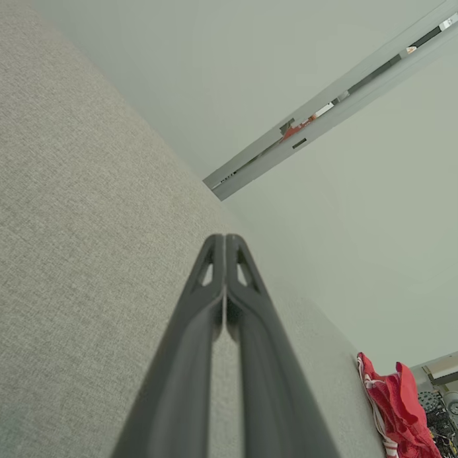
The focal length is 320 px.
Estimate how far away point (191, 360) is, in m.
0.065
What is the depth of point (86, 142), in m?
0.296
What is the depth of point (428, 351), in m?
1.103
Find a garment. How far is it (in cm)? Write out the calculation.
Location: (412, 453)
Edges: (375, 424), (421, 407)
Size in pixels = √((421 − 375)² + (424 − 407)²) = 49 px
Physical size ≈ 8.0 cm
Depth = focal length × physical size ÷ size in pixels = 320 × 8.0 ÷ 49 = 52.2 cm
